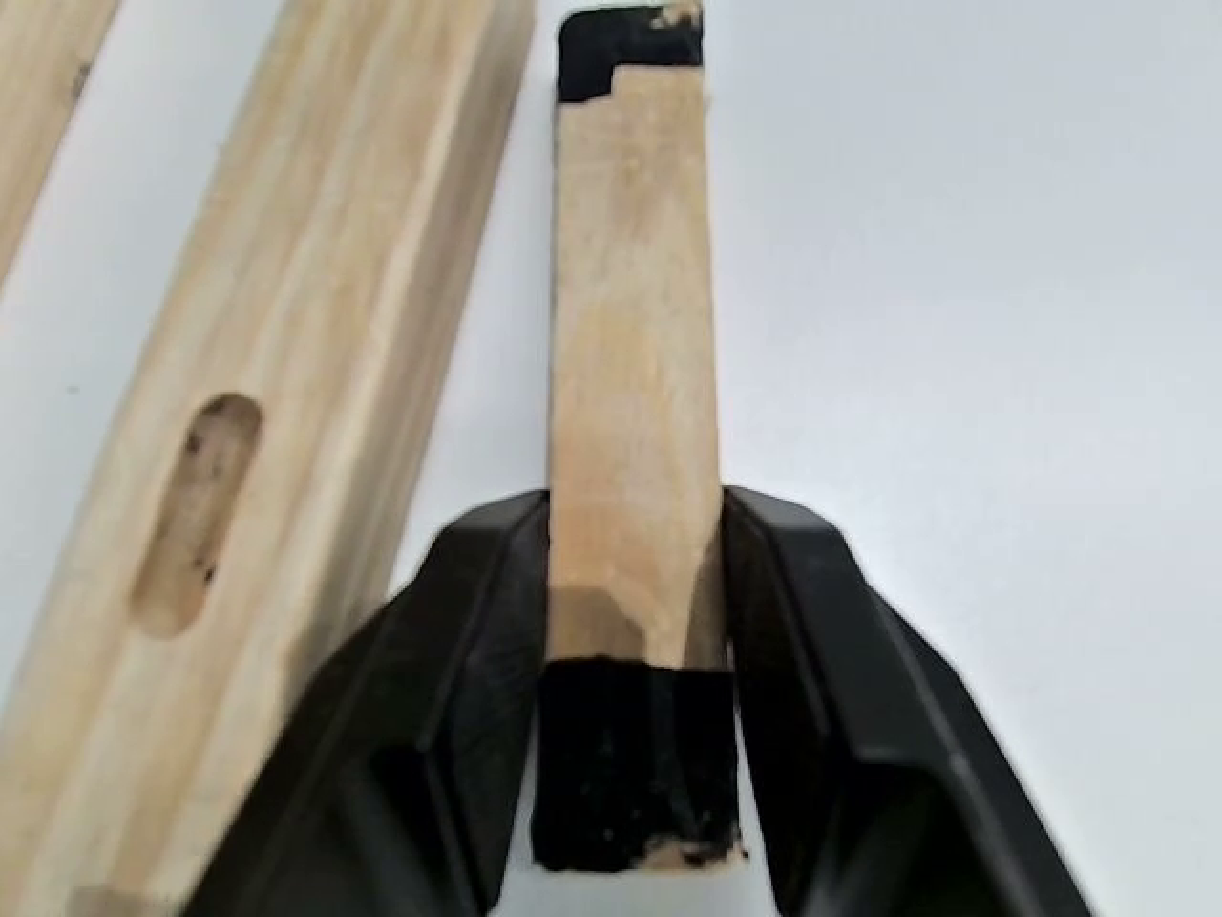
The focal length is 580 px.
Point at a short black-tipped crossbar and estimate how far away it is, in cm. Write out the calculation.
Position in the image: (634, 362)
Edge pixels: (549, 441), (717, 433)
Apparent size = sqrt((717 - 549)**2 + (441 - 433)**2) = 168 px
True size ~ 2.7 cm
Distance = focal length * true size / apparent size = 580 * 2.7 / 168 = 9.3 cm
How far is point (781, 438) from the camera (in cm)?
9.7
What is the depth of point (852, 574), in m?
0.068
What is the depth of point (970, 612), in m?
0.089
